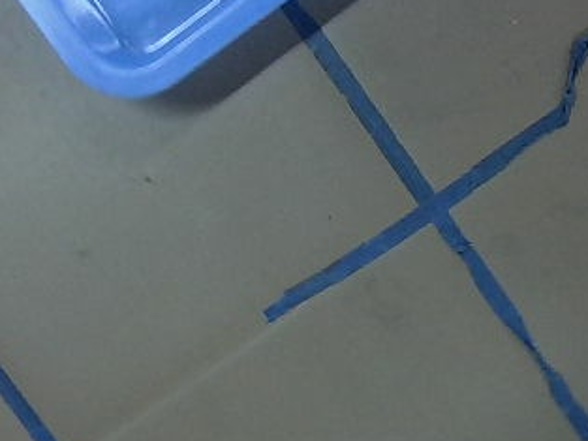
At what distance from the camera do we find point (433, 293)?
0.438 m

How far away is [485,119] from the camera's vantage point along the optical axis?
16.82 inches

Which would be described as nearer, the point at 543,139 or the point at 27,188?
the point at 543,139

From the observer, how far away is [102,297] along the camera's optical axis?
1.520ft

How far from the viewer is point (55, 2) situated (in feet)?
1.397

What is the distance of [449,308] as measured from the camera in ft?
1.437

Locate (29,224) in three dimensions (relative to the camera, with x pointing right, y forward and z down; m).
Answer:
(-0.136, 0.465, 0.002)

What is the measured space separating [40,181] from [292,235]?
132mm

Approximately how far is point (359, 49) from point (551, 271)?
14.5 cm

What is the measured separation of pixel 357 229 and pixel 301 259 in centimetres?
3.3

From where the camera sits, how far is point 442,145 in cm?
43.1

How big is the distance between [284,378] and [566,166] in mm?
179

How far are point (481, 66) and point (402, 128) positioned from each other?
0.158 feet

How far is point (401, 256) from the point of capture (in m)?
0.439

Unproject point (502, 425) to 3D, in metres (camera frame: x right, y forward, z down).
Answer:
(0.108, 0.439, 0.106)

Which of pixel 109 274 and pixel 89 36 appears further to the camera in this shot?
pixel 109 274

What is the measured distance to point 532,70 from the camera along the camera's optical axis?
0.422 meters

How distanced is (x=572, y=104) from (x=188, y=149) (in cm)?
19.1

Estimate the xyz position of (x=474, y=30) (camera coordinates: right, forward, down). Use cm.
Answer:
(8.7, 42.5, -9.2)

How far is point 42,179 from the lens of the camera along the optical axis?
46.2cm

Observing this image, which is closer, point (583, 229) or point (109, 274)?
point (583, 229)
